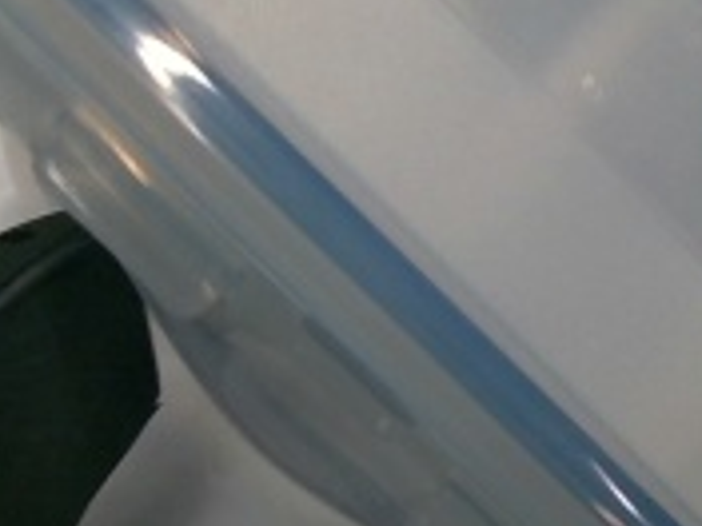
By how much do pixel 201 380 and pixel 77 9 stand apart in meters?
0.067

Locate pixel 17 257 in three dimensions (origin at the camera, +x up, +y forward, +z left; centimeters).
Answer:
(0.1, 8.3, 2.9)

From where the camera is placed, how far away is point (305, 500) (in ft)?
0.435

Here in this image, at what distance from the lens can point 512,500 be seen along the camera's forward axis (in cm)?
7.6

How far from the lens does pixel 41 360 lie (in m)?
0.081

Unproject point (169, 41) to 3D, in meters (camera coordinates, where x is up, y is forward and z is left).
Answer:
(0.019, 0.078, 0.015)

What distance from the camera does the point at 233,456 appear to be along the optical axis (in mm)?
133

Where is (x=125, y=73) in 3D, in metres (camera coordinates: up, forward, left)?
(0.016, 0.076, 0.018)

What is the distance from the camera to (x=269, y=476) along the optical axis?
0.133 metres

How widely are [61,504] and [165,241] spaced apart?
0.025m

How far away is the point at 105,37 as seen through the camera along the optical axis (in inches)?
3.01

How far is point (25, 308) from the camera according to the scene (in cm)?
7.8

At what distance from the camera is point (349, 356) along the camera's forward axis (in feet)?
0.252

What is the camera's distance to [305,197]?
0.075m
